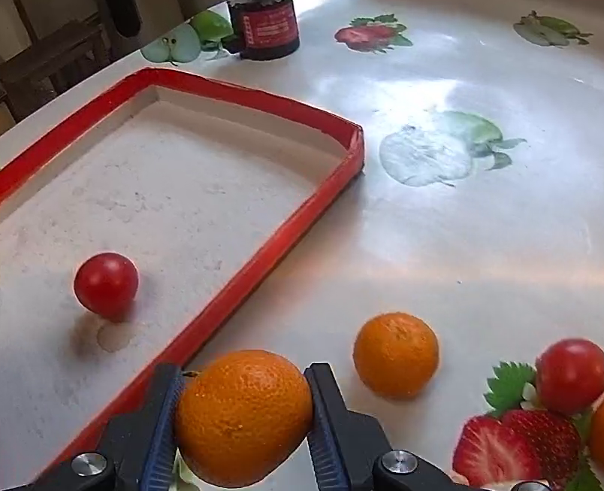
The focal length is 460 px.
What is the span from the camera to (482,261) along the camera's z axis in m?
0.226

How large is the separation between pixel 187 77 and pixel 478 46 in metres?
0.260

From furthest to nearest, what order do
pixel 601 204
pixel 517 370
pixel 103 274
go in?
pixel 601 204 → pixel 103 274 → pixel 517 370

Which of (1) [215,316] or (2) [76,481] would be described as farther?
(1) [215,316]

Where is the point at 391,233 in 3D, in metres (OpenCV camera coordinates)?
(0.048, -0.006, 0.244)

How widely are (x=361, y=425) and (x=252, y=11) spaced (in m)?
0.357

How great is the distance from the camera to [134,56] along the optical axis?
0.383m

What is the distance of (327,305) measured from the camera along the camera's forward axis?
0.219m

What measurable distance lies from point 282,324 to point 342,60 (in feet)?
0.838

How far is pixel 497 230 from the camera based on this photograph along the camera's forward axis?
0.781 feet

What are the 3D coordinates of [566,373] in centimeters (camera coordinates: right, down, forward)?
(10.8, 4.9, 15.9)

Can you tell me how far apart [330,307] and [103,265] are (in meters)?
0.112

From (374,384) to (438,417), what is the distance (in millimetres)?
32

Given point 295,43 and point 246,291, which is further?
point 295,43

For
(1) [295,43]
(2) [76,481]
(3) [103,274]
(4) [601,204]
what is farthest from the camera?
(1) [295,43]

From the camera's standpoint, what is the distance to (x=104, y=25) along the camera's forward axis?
179.2 cm

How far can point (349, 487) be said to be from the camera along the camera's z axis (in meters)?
0.071

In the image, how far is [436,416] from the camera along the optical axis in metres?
0.178

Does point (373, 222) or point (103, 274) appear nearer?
point (103, 274)

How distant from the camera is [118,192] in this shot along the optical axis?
0.285m

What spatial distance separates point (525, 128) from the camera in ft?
0.959

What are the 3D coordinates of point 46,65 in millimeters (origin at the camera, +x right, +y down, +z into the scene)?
(-813, -600, 1262)

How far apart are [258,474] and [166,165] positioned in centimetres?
24.4
